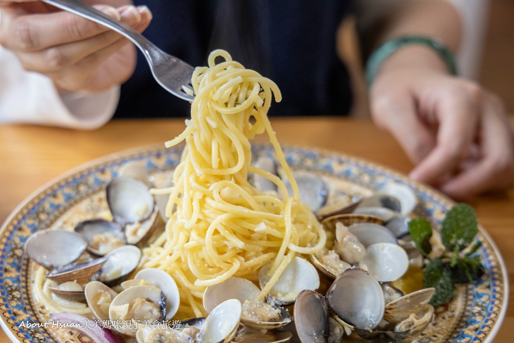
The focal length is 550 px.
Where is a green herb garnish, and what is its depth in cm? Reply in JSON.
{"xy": [452, 254], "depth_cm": 30.9}
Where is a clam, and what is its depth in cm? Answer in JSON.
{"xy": [248, 303], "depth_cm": 25.5}
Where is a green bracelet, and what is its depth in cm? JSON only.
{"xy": [398, 44], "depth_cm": 51.8}
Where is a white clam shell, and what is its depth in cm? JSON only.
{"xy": [357, 299], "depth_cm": 26.0}
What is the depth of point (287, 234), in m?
0.280
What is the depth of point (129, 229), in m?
0.315
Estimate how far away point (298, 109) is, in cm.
59.1
